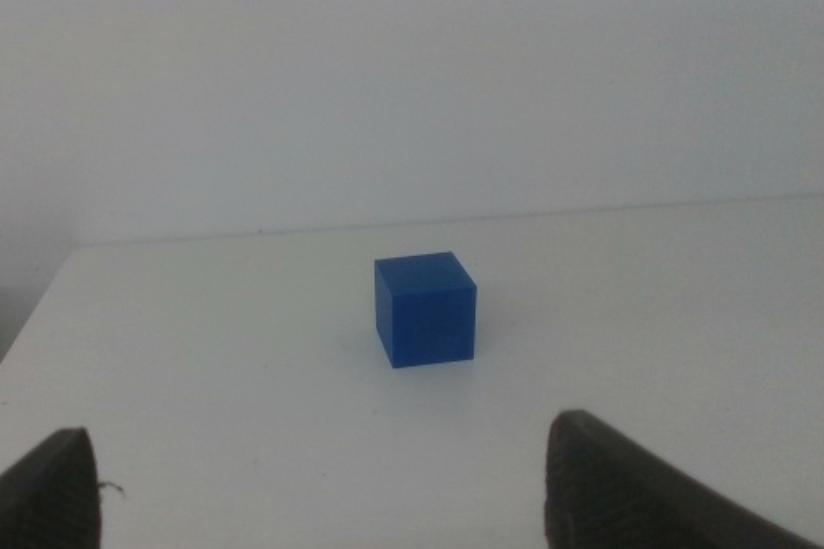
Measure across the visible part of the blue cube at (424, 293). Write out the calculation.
Real span ≈ 6.9 cm
Endpoints: (421, 254), (432, 364)
Span in the image = √((432 - 421)² + (364 - 254)²) = 111 px
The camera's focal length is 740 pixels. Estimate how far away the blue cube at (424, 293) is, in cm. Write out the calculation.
Depth = focal length × real span / span in the image = 740 × 6.9 / 111 = 46.0 cm
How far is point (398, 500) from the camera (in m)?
0.349
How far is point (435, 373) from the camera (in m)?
0.440
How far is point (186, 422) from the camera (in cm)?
41.6
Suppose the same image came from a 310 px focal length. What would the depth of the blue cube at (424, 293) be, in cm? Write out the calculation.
Depth = focal length × real span / span in the image = 310 × 6.9 / 111 = 19.3 cm
